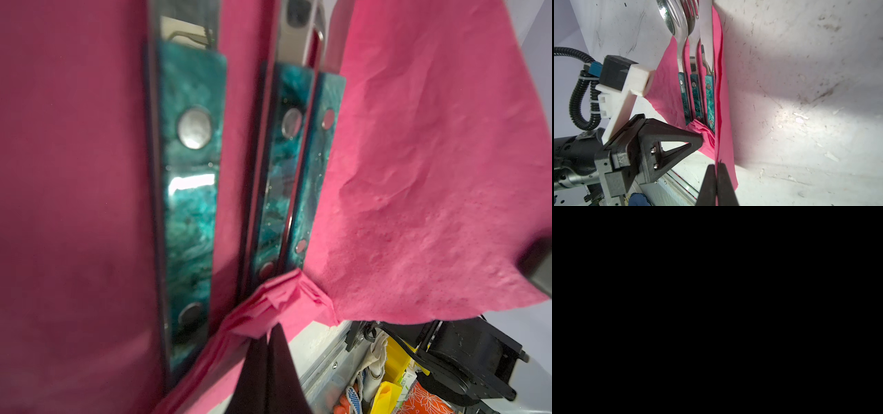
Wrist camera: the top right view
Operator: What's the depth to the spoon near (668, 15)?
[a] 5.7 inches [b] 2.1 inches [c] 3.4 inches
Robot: [a] 5.7 inches
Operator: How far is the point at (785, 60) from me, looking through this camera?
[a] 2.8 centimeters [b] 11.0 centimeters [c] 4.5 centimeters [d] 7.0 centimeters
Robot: [b] 11.0 centimeters
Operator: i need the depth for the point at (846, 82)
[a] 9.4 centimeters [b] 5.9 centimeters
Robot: [a] 9.4 centimeters
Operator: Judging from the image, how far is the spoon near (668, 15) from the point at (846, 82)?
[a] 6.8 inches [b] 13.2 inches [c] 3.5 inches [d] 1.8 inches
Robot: [a] 6.8 inches
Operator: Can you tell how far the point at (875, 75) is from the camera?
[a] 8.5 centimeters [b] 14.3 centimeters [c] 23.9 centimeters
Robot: [a] 8.5 centimeters
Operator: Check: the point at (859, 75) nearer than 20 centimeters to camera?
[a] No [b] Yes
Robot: [b] Yes
